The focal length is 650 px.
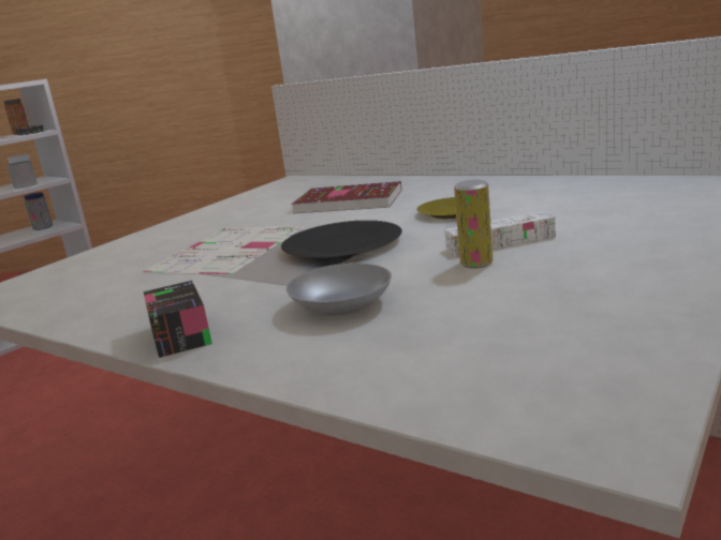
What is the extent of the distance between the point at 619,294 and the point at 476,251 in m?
0.228

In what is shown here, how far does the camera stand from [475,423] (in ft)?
2.105

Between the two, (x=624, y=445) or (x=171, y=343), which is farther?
(x=171, y=343)

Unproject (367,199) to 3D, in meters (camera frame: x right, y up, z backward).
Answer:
(0.015, 0.162, -1.506)

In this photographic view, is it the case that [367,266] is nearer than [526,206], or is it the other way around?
[367,266]

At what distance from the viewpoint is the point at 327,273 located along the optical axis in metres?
1.028

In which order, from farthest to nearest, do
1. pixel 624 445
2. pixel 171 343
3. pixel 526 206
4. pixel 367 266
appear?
pixel 526 206 > pixel 367 266 > pixel 171 343 > pixel 624 445

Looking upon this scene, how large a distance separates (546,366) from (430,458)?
7.34 inches

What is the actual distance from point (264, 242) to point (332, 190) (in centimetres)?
35.4

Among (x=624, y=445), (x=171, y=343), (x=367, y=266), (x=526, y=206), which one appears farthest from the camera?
(x=526, y=206)

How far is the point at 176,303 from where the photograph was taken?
35.10 inches

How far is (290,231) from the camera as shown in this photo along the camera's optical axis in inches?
55.08

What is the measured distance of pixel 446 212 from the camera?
4.516 feet

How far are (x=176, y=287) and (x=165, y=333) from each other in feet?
0.357

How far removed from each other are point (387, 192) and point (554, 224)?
493 mm

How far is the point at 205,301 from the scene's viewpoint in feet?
3.476

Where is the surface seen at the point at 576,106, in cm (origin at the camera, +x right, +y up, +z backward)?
(48.9, 37.1, -150.3)

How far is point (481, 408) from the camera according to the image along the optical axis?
0.666 metres

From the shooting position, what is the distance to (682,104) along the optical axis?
1.387 m

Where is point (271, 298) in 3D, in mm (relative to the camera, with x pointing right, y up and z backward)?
(-142, -45, -1036)

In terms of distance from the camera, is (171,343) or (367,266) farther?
(367,266)

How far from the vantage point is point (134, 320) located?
1016mm

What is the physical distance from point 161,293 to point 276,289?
199 mm
